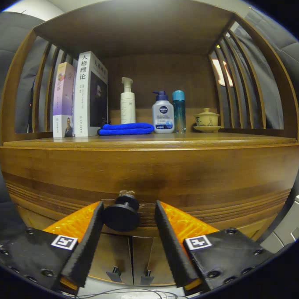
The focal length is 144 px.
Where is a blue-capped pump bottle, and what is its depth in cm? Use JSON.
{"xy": [163, 113], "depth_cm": 37.9}
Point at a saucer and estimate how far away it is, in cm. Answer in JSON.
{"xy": [207, 129], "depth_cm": 38.3}
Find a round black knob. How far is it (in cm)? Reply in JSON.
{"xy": [123, 215], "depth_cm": 12.6}
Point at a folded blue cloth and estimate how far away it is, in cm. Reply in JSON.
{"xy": [126, 128], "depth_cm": 35.2}
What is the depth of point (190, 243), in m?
0.060
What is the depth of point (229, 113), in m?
0.367
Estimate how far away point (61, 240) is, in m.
0.062
